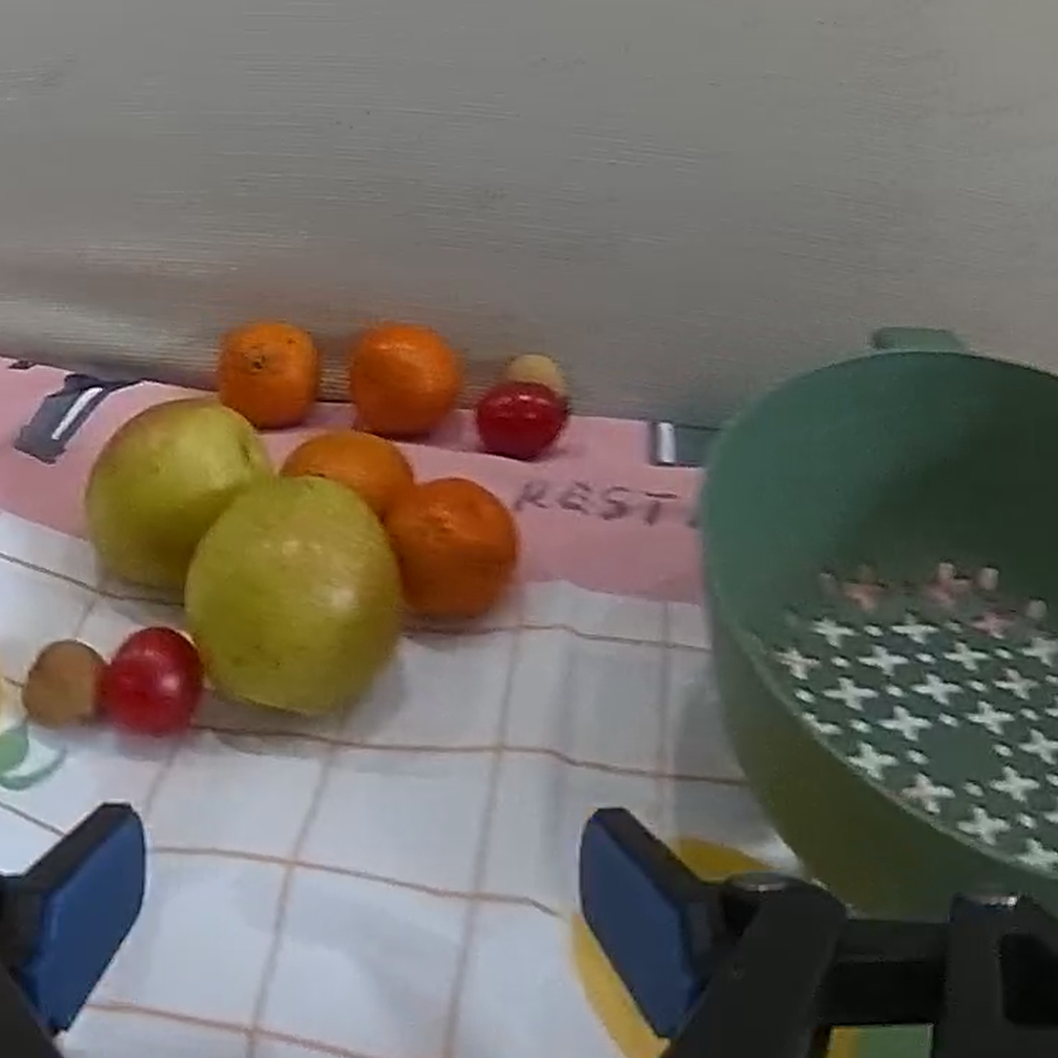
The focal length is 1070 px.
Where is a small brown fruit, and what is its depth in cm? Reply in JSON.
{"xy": [63, 681], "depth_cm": 31.4}
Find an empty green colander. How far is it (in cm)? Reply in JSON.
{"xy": [1017, 643], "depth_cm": 31.7}
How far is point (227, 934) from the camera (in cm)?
26.6
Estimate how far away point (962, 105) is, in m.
0.357
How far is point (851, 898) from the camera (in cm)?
22.3
